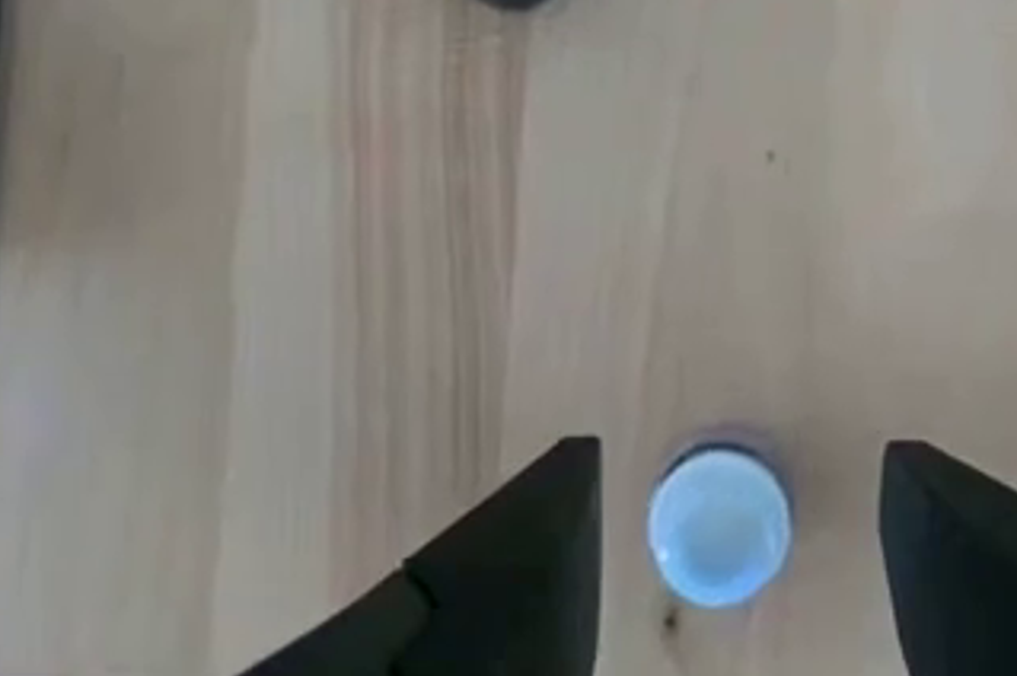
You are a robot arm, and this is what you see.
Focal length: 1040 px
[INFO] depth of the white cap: 12.2 centimeters.
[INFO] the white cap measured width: 1.8 centimeters.
